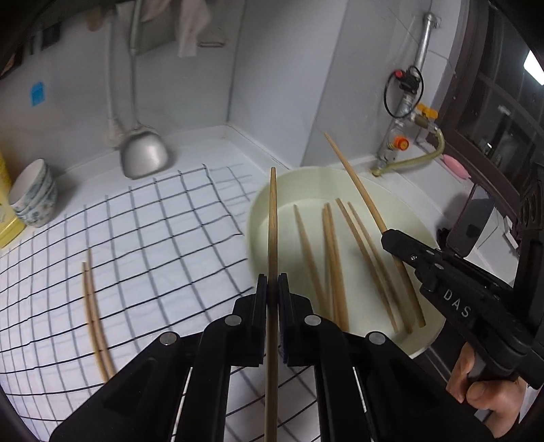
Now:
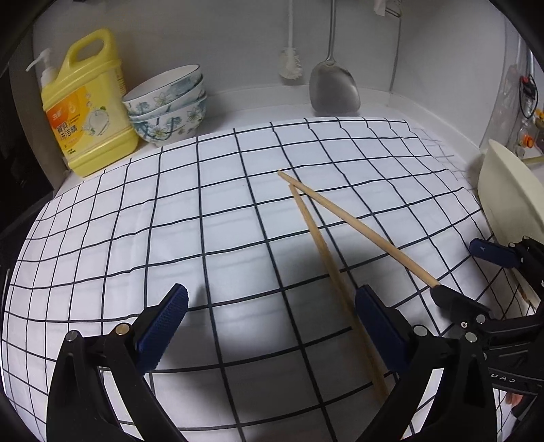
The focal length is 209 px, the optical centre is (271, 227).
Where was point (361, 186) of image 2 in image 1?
[120, 259]
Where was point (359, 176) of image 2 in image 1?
[124, 250]
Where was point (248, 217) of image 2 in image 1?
[64, 288]
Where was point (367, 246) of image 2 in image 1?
[109, 306]
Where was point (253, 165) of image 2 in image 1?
[71, 248]
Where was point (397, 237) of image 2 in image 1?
[130, 300]
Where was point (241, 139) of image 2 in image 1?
[68, 224]
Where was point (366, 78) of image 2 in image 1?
[194, 119]
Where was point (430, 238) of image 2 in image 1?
[158, 299]
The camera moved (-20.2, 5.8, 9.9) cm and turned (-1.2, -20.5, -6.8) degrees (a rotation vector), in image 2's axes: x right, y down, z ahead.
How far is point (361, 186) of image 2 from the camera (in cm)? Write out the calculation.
Match in image 1: (120, 259)
Lens distortion: too large to triangulate
Depth ≈ 18.6 cm
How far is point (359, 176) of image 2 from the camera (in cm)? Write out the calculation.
Match in image 1: (124, 250)
Lens distortion: too large to triangulate
Depth ≈ 19.5 cm
